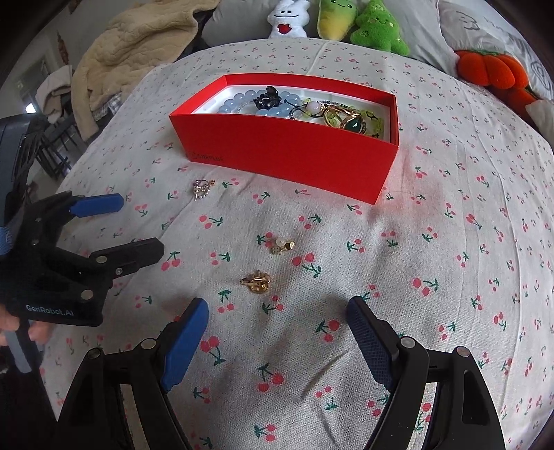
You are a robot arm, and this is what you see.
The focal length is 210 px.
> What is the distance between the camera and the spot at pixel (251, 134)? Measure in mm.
133 mm
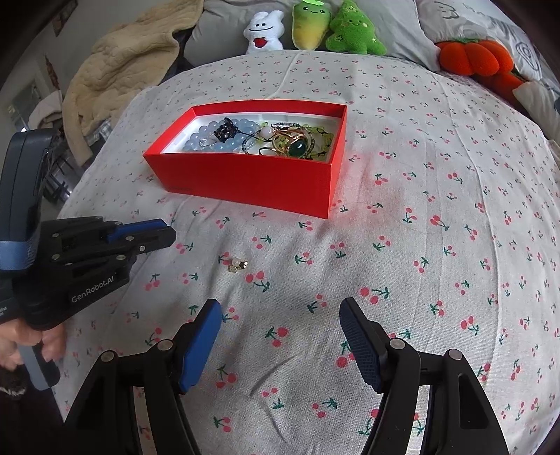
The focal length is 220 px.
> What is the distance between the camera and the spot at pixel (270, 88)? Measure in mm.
302 mm
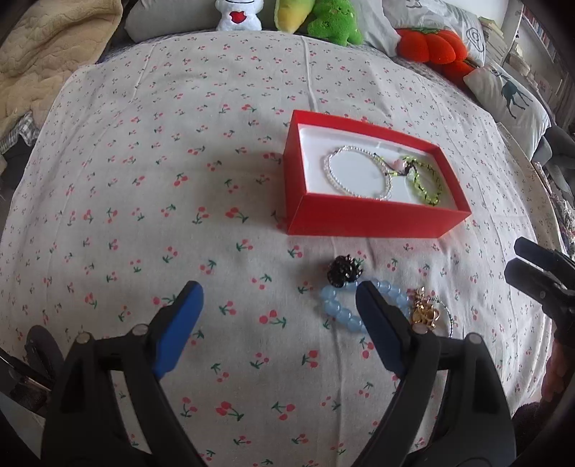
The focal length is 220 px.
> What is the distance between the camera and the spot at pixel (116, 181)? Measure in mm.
179 mm
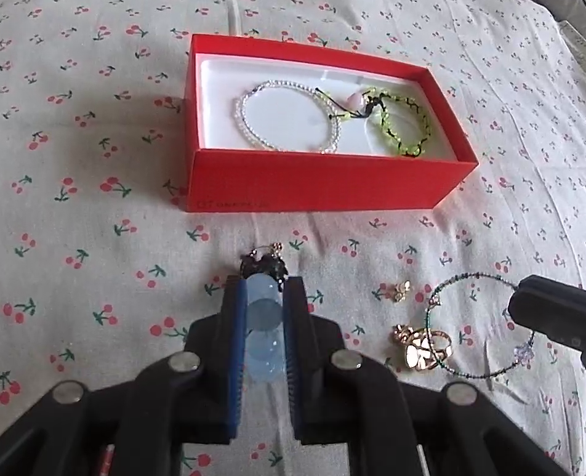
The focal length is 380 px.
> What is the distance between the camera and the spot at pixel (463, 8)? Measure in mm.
430 mm
